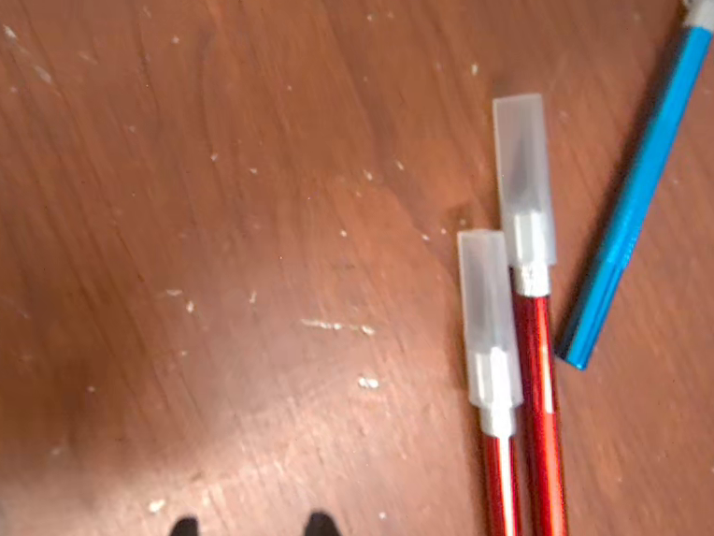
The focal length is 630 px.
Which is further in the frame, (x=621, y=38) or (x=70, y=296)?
(x=621, y=38)

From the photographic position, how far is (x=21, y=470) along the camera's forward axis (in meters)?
0.137

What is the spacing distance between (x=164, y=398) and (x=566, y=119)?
5.09 inches

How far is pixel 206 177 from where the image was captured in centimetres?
14.7

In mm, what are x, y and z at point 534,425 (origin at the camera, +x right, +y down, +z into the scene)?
(44, 37, 182)

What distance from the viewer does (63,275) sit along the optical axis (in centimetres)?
13.6

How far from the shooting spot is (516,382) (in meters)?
0.174

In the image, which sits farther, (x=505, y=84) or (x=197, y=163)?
(x=505, y=84)

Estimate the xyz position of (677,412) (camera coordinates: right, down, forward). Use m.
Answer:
(0.090, 0.037, 0.208)

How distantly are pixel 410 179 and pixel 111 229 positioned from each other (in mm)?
77

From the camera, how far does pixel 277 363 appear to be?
158 millimetres

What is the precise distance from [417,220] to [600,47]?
0.074 m

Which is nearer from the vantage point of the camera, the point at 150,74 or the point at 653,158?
the point at 150,74

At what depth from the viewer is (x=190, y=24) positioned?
0.142m

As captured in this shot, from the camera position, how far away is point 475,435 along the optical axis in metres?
0.182

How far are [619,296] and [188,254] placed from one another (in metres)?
0.124

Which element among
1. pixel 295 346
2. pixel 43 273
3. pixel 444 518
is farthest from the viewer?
pixel 444 518

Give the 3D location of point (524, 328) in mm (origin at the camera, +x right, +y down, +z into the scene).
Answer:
(42, 13, 178)

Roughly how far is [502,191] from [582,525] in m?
0.091

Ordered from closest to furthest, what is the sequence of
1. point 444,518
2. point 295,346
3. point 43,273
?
point 43,273
point 295,346
point 444,518

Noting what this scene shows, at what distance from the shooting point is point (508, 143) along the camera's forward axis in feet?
0.560

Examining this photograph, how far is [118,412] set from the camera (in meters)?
0.144

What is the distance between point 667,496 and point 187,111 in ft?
0.564
